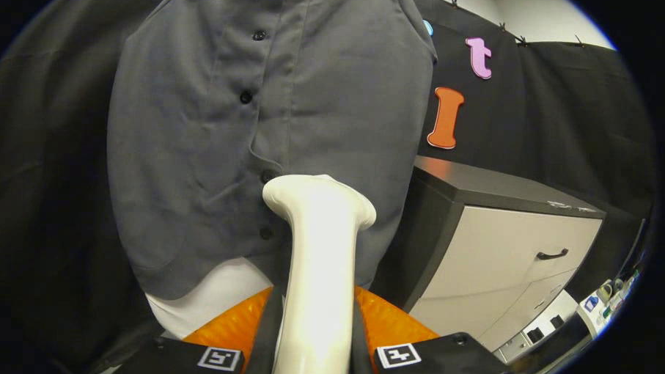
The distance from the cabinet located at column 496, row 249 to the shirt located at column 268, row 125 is 34.9 centimeters.
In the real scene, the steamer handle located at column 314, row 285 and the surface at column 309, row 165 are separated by 19.9 centimeters, point to point.
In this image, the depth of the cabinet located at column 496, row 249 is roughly 26.1 centimeters.
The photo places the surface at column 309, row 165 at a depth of 28.7 centimeters.
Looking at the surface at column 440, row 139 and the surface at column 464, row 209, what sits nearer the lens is the surface at column 464, row 209.
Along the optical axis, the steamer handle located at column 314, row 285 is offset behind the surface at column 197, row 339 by 3.9 centimeters.
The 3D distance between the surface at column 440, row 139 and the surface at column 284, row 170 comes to 95.4 centimeters.
